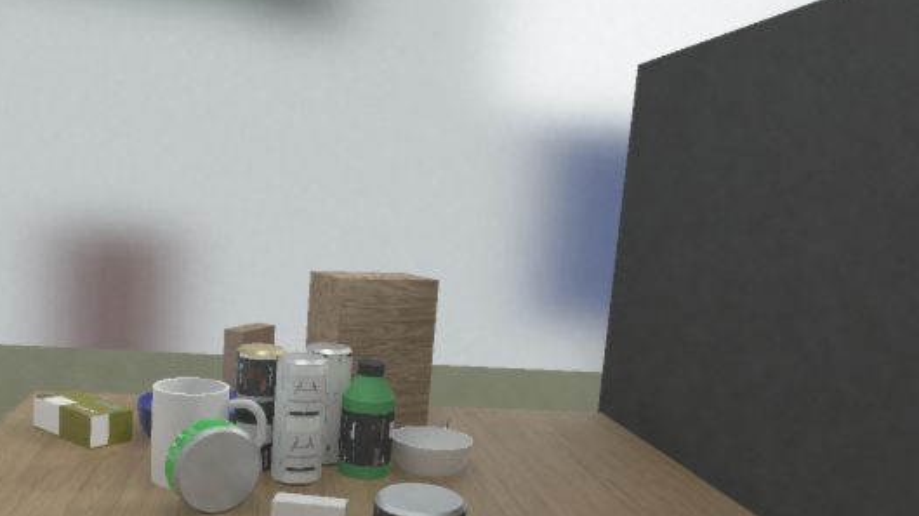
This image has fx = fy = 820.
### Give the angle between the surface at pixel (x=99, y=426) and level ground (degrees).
Around 90 degrees.

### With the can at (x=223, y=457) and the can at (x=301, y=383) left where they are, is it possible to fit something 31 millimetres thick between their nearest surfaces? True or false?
True.

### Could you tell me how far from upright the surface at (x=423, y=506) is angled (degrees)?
Around 88 degrees.

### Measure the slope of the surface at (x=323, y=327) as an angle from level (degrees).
Around 90 degrees.

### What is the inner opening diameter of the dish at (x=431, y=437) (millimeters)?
Around 93 millimetres.

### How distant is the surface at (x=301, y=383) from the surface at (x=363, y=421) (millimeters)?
Around 90 millimetres.

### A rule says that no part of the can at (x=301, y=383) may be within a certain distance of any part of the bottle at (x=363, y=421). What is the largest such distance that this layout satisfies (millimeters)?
Around 27 millimetres.

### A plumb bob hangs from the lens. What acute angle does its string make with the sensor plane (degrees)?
Around 3 degrees.

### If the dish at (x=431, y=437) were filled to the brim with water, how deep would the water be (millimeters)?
Around 31 millimetres.

